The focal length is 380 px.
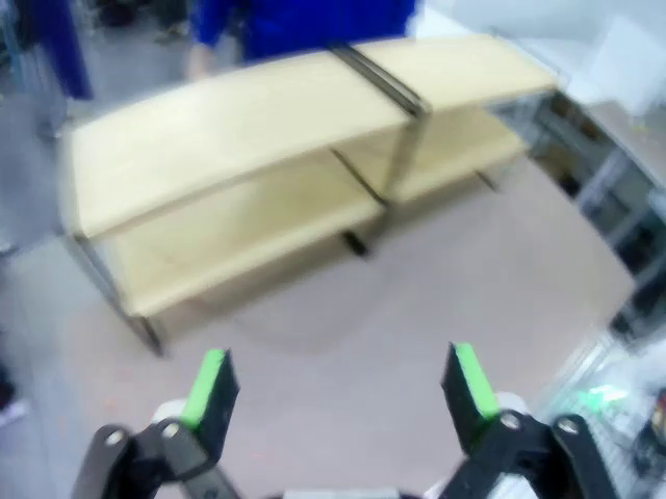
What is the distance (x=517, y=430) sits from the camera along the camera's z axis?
0.086m

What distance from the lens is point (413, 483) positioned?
517 mm

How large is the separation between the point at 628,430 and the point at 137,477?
1162 millimetres

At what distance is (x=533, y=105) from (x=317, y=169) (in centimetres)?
201.9

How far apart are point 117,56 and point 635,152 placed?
12.353ft

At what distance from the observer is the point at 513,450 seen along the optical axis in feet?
0.264

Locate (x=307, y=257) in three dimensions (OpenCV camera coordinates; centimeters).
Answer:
(-4.8, 0.4, 72.0)

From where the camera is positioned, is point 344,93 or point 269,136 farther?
point 344,93

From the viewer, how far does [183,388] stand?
1.838 ft

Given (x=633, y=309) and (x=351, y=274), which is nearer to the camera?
(x=351, y=274)

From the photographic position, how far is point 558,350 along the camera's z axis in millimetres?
664

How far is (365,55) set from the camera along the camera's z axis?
1.632 feet

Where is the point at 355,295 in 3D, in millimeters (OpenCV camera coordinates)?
(41, 75, 687)

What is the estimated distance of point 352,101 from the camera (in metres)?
0.451

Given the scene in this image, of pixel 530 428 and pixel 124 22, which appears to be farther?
pixel 124 22

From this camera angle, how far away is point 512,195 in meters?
0.873

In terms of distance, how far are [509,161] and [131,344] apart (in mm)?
1004
